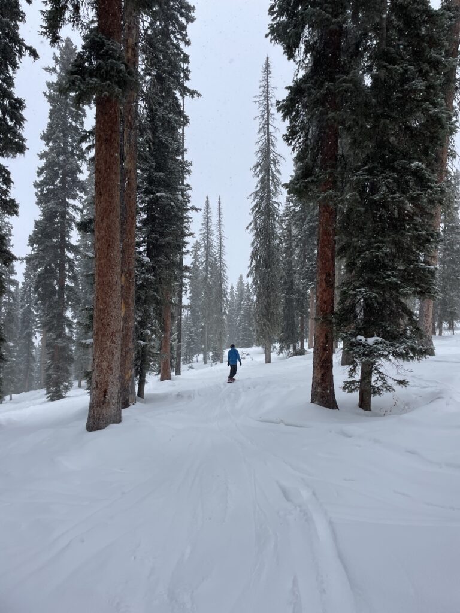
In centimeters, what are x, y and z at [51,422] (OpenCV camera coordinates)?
(-538, 350, 873)

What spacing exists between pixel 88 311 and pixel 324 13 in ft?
32.9

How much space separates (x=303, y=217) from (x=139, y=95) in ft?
45.0

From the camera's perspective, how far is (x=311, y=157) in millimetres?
7922

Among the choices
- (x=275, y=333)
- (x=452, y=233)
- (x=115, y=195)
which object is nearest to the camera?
(x=115, y=195)

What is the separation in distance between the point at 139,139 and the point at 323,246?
276 inches

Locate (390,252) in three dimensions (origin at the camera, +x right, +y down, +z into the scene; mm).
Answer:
(3501, -1172, 6316)

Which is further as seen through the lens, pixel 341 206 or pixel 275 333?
pixel 275 333

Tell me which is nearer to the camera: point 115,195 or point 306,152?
point 115,195

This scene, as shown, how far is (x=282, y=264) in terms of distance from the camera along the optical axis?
23734mm

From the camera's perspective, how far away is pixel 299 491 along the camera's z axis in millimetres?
3771

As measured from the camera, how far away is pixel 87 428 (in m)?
6.21

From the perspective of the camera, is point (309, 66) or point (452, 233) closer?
point (309, 66)

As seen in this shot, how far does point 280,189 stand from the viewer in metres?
21.2

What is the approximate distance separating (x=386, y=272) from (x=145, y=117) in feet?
30.3

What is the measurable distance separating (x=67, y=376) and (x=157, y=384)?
8.03 metres

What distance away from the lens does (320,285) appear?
751 cm

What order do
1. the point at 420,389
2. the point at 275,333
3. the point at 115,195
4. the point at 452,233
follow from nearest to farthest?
the point at 115,195, the point at 420,389, the point at 275,333, the point at 452,233

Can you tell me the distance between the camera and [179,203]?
1225 cm

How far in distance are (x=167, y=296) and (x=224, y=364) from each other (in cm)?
1703

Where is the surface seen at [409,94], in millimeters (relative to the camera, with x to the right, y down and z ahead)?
(3907, -4609, 6273)

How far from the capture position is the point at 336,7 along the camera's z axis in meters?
6.51

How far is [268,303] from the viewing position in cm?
2088
